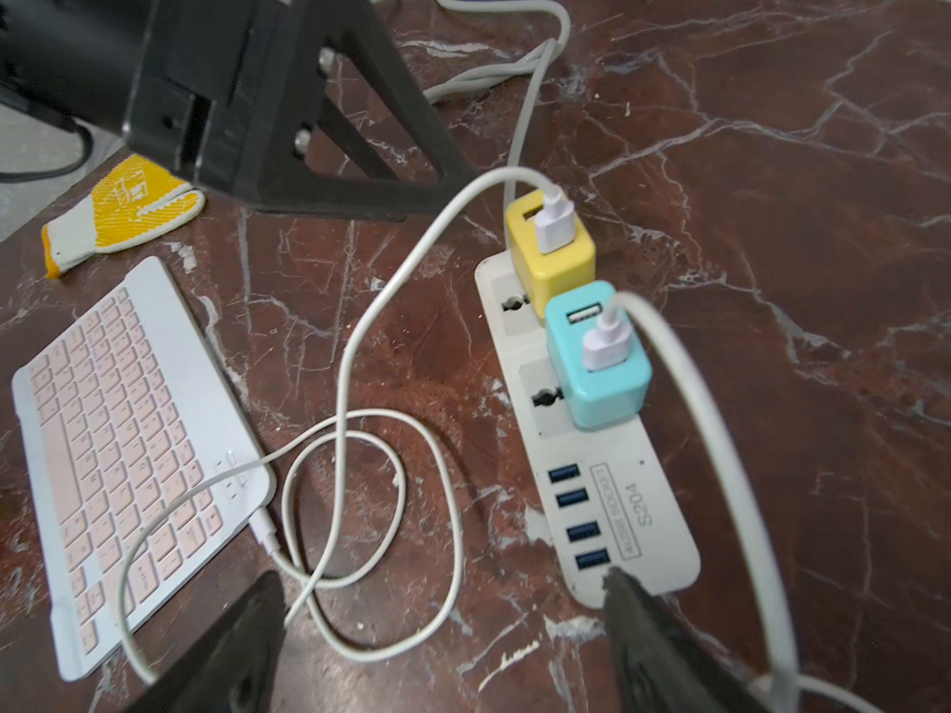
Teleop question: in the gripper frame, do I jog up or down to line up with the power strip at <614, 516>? down
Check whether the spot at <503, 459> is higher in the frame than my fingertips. yes
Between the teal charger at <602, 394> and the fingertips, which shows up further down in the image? the fingertips
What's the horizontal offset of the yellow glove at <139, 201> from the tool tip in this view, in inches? left 11.2 in
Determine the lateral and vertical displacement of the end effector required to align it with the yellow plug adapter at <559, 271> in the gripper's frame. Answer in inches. right 1.7 in, up 1.9 in
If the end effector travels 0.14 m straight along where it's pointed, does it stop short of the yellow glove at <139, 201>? yes
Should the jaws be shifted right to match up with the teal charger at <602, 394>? yes
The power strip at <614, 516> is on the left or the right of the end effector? right
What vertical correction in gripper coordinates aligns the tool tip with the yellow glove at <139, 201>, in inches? up 1.7 in
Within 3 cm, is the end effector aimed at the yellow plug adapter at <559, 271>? no
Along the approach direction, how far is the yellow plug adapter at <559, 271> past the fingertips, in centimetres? 8.9 cm
